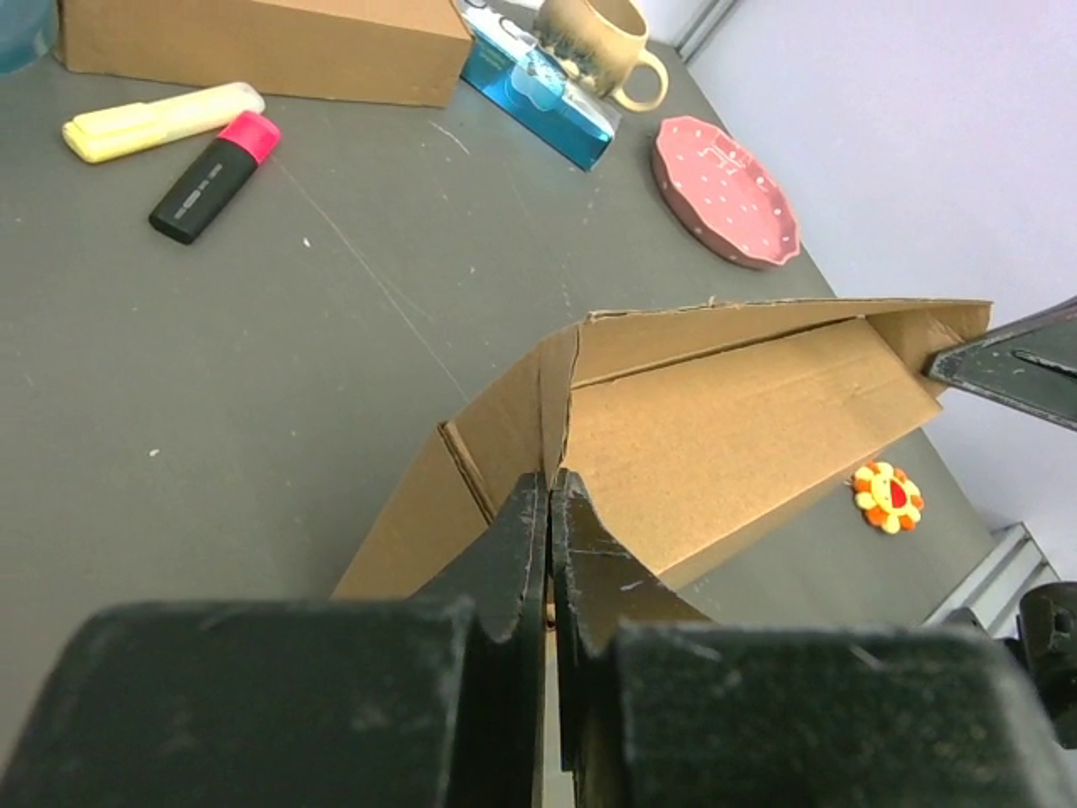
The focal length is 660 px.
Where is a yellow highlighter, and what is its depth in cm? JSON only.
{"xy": [98, 135], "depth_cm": 34.0}
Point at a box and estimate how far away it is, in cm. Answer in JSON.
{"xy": [320, 49], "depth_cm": 43.0}
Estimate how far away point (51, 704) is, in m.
0.032
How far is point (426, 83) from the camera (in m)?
0.499
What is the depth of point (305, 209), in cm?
40.9
